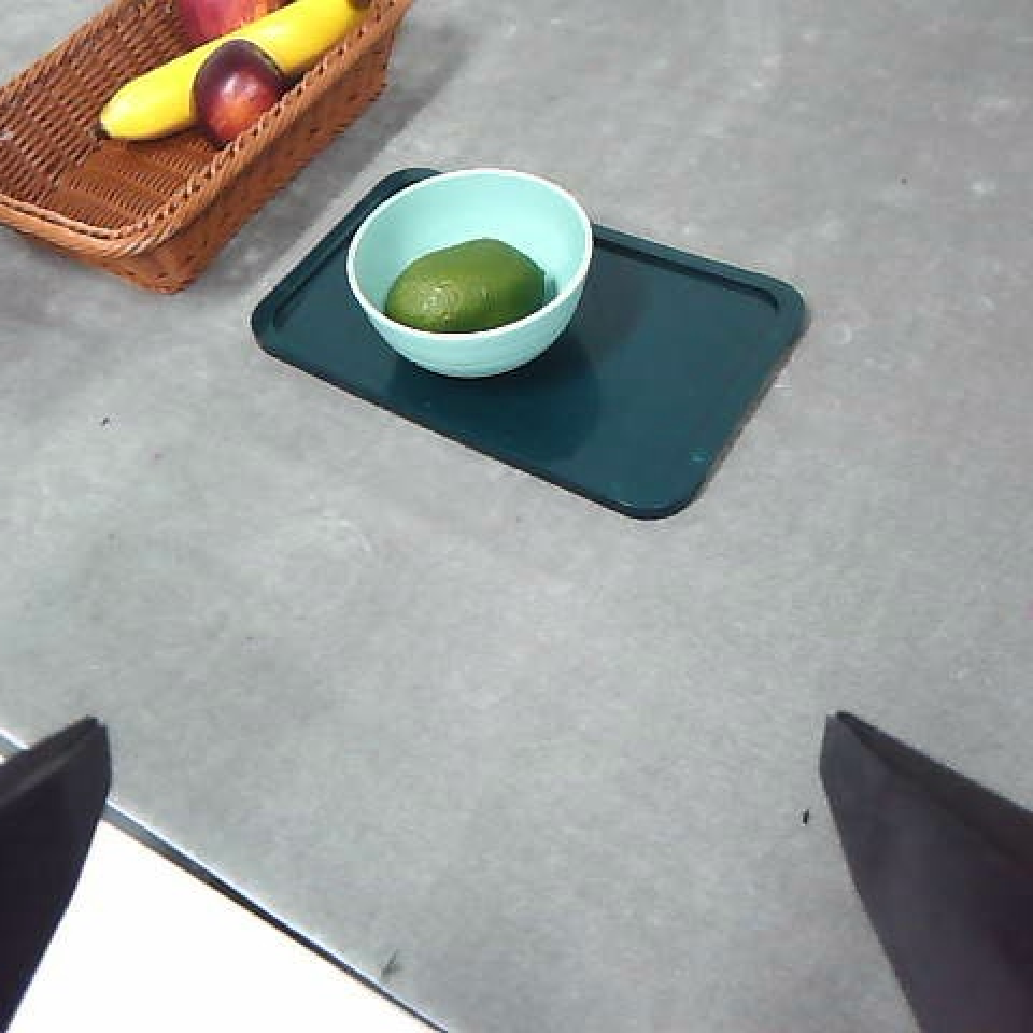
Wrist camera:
Tell me the actual length of the avocado.

Around 79 mm.

Tell me if the teal bowl would slide into a 70 mm opening without touching the sides. (yes/no)

No.

Give me the depth of the teal bowl.

Around 504 mm.

How far into the scene is the dark tray, counting from the camera?

Around 493 mm.

Tell me how far into the scene the avocado sits, measured from the camera.

Around 468 mm.

